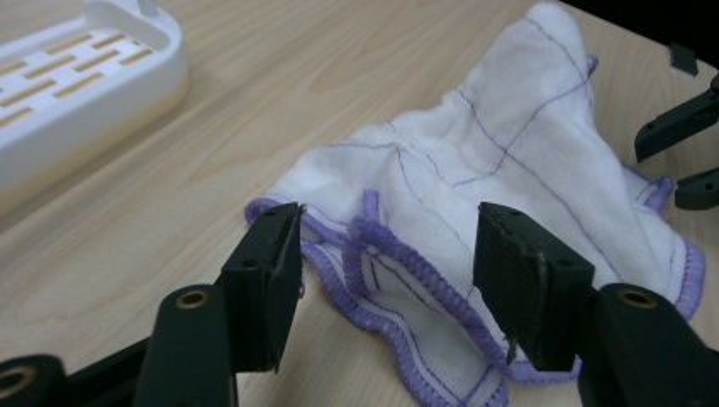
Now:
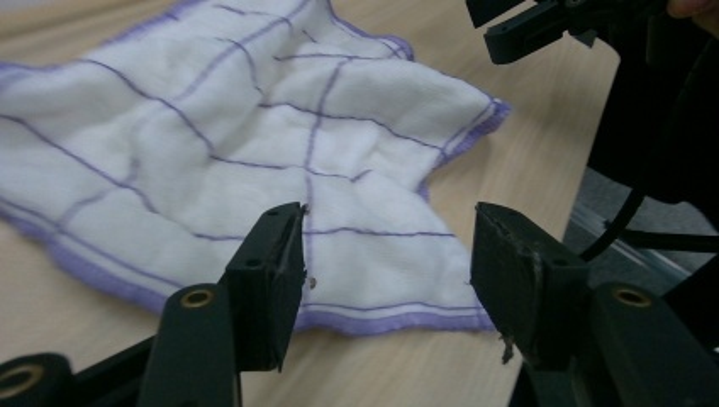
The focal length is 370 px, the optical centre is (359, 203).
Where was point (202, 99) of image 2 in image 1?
hidden
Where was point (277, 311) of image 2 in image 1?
on the gripper
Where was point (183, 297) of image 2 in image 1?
on the gripper
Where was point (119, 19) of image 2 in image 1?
[103, 182]
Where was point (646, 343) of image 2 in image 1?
on the gripper
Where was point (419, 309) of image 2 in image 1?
out of view
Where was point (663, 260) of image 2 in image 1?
out of view
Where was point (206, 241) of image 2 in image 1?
out of view
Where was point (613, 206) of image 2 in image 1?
hidden
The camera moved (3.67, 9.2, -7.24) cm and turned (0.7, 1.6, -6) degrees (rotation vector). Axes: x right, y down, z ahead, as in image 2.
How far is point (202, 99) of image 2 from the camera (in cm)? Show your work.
Same point in image 1: hidden, so can't triangulate
Depth by eye ≈ 19.8 cm
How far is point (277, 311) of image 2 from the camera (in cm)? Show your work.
Same point in image 1: it moves with the camera, so can't triangulate
Depth by eye ≈ 7.2 cm
